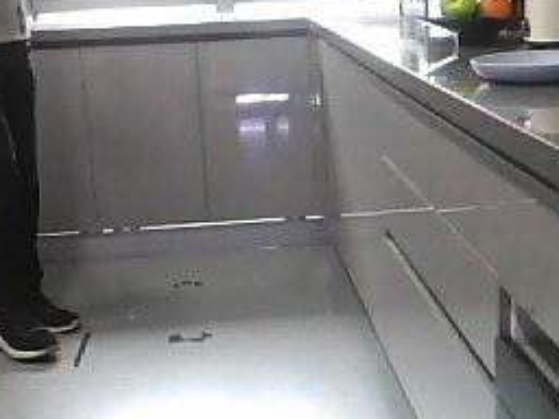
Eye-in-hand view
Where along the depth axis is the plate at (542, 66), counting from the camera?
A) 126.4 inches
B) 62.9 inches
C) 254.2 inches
B)
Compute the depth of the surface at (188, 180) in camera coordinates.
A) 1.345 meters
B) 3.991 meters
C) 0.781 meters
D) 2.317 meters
B)
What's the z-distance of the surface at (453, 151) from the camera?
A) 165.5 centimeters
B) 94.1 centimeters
A)
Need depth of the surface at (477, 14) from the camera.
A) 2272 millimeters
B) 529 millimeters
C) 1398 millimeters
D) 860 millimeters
A)
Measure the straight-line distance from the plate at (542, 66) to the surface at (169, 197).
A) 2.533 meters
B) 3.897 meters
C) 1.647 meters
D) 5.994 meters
A)
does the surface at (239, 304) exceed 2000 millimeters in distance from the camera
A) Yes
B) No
A)
